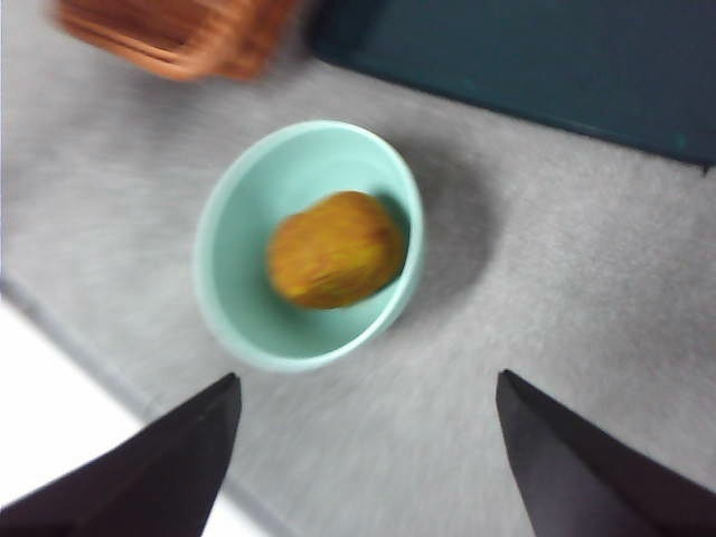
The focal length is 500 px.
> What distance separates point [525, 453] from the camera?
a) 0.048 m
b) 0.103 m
b
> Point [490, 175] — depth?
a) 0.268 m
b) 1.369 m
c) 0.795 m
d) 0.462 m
a
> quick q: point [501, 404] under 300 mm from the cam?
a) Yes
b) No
a
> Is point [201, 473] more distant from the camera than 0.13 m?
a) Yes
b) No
b
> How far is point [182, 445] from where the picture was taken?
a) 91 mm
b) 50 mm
a
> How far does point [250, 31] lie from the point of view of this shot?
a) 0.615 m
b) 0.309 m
b
